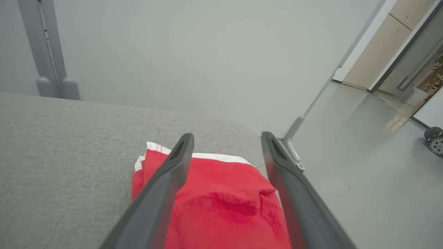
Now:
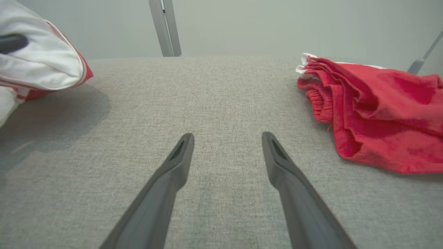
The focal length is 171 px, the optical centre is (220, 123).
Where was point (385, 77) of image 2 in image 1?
[199, 202]
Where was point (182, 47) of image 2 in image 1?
[69, 70]
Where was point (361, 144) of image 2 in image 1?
out of view
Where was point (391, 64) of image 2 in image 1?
[280, 117]
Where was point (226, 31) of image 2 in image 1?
[127, 64]
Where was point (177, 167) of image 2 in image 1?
on the gripper
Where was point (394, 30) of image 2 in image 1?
[282, 91]
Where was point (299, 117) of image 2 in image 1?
hidden
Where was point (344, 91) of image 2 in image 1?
hidden
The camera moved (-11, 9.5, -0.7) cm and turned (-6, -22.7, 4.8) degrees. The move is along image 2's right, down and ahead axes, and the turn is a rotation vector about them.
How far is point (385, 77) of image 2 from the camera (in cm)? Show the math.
Match in image 1: (199, 202)
Lens distortion: too large to triangulate
Depth by eye ≈ 15.5 cm
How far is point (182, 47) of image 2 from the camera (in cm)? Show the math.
Match in image 1: (69, 70)
Lens distortion: too large to triangulate
Depth by eye ≈ 64.5 cm
